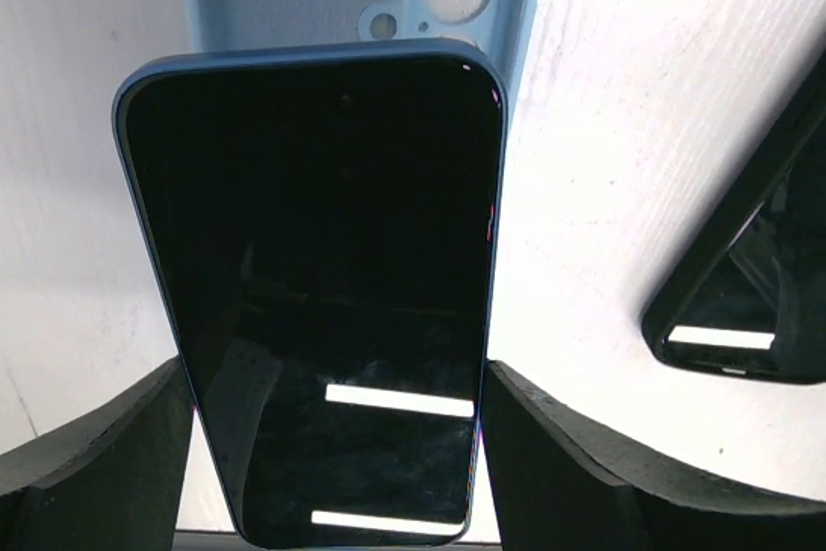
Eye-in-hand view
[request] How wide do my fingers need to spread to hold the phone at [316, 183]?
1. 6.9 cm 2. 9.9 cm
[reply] 1.
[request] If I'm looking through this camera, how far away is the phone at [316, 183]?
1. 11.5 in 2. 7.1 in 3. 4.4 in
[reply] 3.
